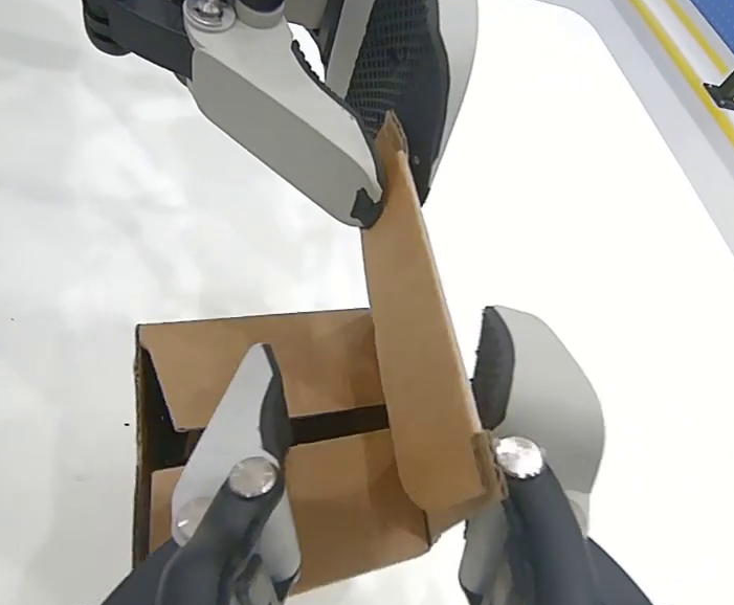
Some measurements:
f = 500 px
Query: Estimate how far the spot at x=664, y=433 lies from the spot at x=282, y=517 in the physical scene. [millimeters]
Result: Approx. 282 millimeters.
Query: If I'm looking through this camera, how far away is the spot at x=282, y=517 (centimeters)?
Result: Approx. 8.0 centimeters.
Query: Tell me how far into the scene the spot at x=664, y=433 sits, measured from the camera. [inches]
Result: Approx. 11.3 inches.
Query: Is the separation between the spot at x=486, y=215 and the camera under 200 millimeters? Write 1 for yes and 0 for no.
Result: 0
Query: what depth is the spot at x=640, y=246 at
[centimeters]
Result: Approx. 37.3 centimeters.
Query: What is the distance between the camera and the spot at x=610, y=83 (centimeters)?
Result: Approx. 49.2 centimeters.
